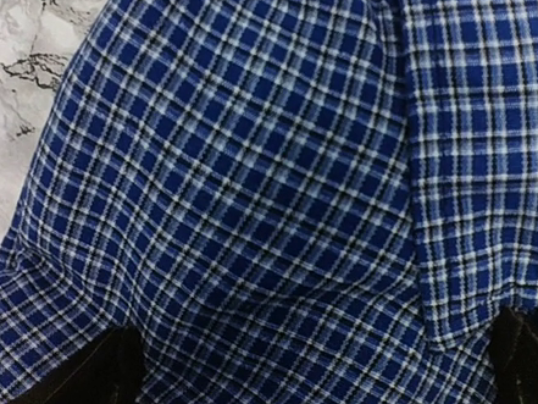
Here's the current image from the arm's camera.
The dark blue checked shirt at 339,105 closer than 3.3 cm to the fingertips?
no
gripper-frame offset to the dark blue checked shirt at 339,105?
right 0.6 cm; up 5.5 cm; forward 2.4 cm
